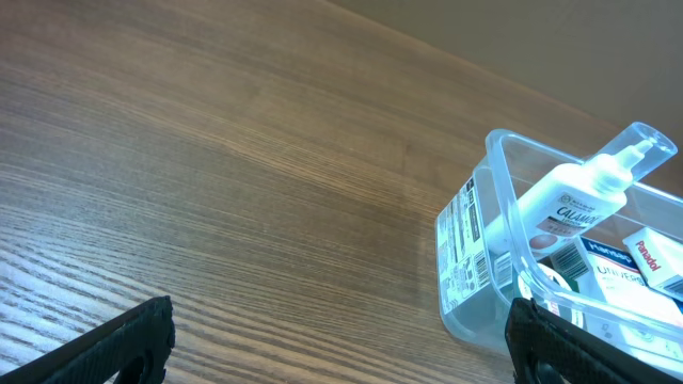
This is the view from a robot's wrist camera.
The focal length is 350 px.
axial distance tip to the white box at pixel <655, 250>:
16 centimetres
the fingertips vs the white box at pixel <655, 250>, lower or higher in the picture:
lower
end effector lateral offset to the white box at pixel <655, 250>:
right 25 centimetres
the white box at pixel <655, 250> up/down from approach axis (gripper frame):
down 9 centimetres
